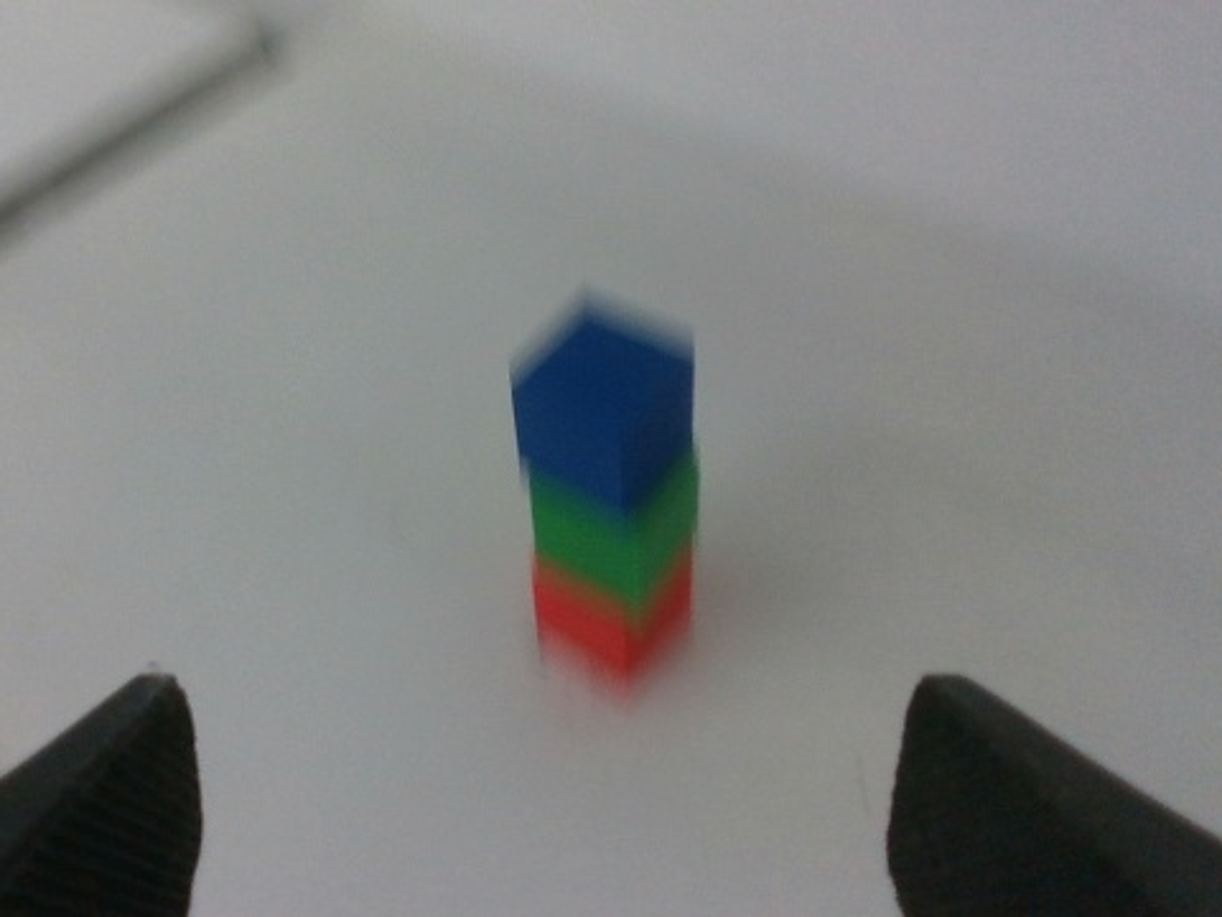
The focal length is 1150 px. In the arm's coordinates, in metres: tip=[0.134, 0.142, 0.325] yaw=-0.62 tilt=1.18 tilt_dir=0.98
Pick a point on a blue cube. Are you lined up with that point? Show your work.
Blue cube: at (604, 383)
Going straight down, the gripper lands: below the image
Gap right in the image ≈ 0.023 m
Gap up in the image ≈ 0.250 m
Image right, in the arm's axes = (cos(yaw), sin(yaw)) = (cos(-0.62), sin(-0.62)) = (0.814, -0.581)
Image up, in the arm's axes = (-sin(yaw), cos(yaw)) = (0.581, 0.814)
Move = gap right · image right + gap up · image up = 0.023 · (0.814, -0.581) + 0.250 · (0.581, 0.814) = (0.164, 0.190) m
Goal = tip + move = (0.134, 0.142) + (0.164, 0.190) = (0.298, 0.332) m
Distance to move = √(0.164² + 0.190²) = 0.251 m
Lined up (within 0.02 m)? 0.251 ≥ 0.02, so no
